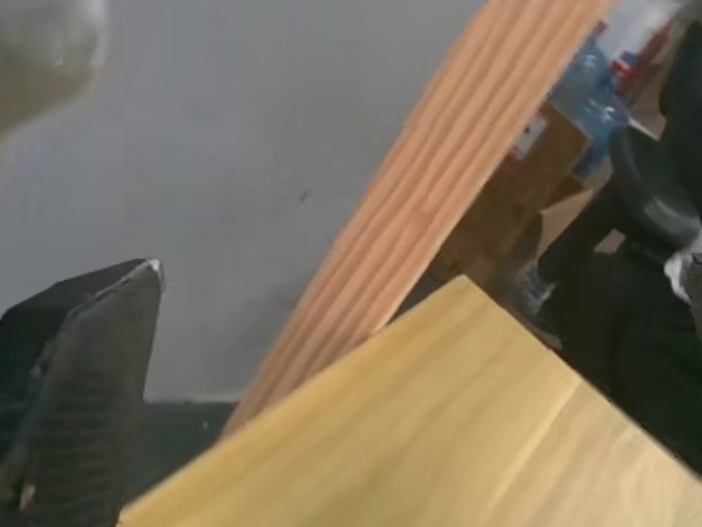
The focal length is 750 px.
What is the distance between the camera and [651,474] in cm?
39.3

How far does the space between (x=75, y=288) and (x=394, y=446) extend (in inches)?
9.89

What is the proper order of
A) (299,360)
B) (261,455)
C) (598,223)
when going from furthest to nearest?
(598,223)
(299,360)
(261,455)

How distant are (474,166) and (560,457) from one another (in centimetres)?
15.0

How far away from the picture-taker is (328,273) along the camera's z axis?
38.2 centimetres

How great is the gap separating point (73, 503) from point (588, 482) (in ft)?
1.10

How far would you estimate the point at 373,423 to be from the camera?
0.33m

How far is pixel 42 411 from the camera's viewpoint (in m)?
0.07

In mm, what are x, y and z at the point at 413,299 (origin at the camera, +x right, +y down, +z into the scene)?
(35, 19, 418)

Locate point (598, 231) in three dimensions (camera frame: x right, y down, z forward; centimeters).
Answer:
(32.2, -4.3, 95.8)

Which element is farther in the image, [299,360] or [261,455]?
[299,360]

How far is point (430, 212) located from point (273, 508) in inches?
6.00

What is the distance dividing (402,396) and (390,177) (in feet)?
0.33

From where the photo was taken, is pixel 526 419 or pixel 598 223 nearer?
pixel 526 419

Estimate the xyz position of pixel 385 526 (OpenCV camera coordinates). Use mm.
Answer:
(13, 99, 288)

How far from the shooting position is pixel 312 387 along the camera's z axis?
1.065 feet

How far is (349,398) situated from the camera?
13.00 inches

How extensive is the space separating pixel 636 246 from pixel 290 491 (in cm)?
79.8

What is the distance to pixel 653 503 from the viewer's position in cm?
37.7

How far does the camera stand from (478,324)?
427 millimetres

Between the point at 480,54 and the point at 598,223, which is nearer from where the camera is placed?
the point at 480,54

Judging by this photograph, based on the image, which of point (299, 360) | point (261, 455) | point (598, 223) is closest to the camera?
point (261, 455)

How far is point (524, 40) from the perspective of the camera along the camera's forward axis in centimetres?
29.9
